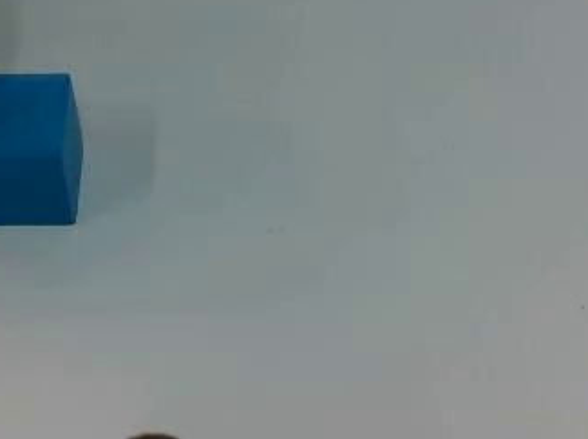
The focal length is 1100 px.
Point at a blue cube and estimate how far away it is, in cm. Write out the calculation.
Position in the image: (17, 147)
Endpoints: (14, 74), (14, 224)
Span in pixels = 224 − 74 = 150 px
Actual span ≈ 6.7 cm
Distance from the camera = focal length × actual span ÷ span in pixels = 1100 × 6.7 ÷ 150 = 49.1 cm
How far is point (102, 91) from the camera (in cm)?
55.8
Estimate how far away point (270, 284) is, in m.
0.479
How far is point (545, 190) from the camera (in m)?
0.511
